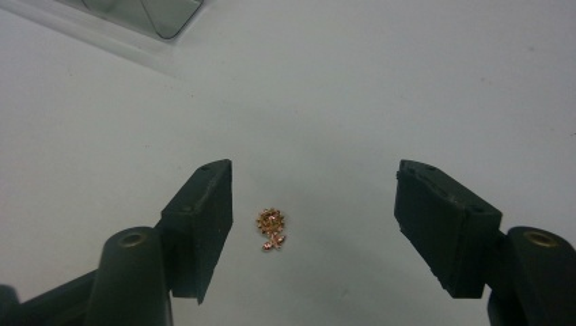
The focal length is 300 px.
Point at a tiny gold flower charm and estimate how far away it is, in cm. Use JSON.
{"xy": [269, 228], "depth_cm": 15.8}
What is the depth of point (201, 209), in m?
0.07
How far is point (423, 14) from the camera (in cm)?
22.6
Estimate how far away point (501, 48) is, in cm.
21.4
